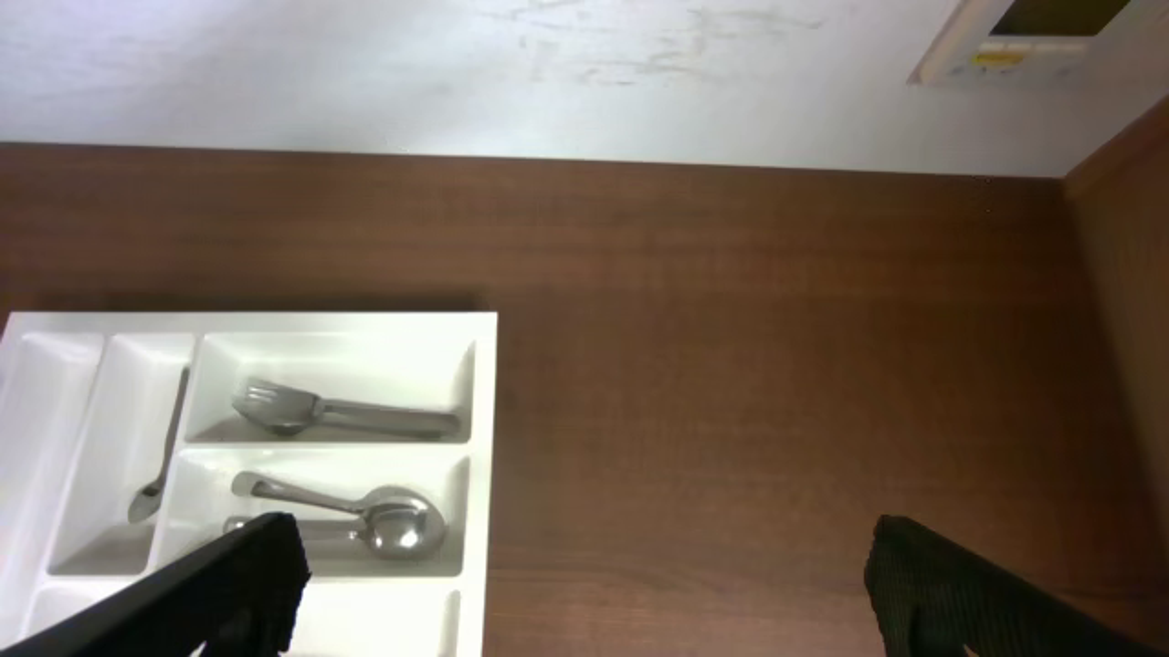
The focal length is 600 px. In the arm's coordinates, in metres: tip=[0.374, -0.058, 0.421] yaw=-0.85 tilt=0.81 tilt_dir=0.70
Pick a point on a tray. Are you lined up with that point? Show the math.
Tray: at (479, 477)
Spot straight below the gripper: (570, 557)
Error right in the picture ≈ -0.073 m
Error up in the picture ≈ 0.059 m
Picture right, in the arm's axes = (cos(yaw), sin(yaw)) = (cos(-0.85), sin(-0.85)) = (0.660, -0.751)
Picture up, in the arm's axes = (-sin(yaw), cos(yaw)) = (0.751, 0.660)
Move = error right * picture right + error up * picture up = -0.073 * (0.660, -0.751) + 0.059 * (0.751, 0.660) = (-0.004, 0.094) m
Target = tip + move = (0.374, -0.058) + (-0.004, 0.094) = (0.370, 0.036) m
Distance to move = sqrt((-0.004)^2 + 0.094^2) = 0.094 m
Lined up (within 0.02 m)? 0.094 >= 0.02, so no
